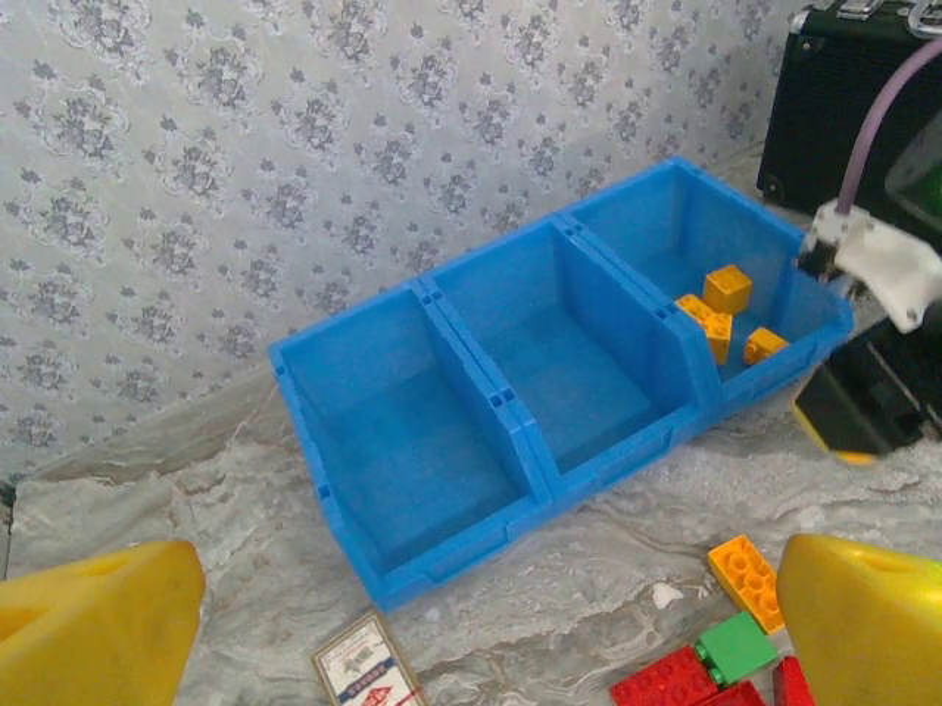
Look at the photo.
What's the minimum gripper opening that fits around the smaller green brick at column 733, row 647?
About 44 millimetres
